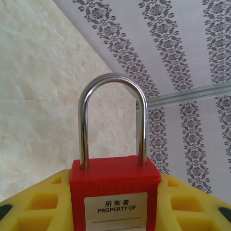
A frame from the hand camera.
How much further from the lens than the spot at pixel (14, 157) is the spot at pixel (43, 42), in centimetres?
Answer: 9.8 cm
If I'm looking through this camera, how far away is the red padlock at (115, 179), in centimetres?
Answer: 7.7 cm
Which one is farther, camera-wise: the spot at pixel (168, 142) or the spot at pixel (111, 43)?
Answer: The spot at pixel (168, 142)
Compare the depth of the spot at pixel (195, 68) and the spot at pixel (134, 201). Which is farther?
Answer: The spot at pixel (195, 68)
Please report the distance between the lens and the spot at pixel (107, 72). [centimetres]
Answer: 62.3 cm
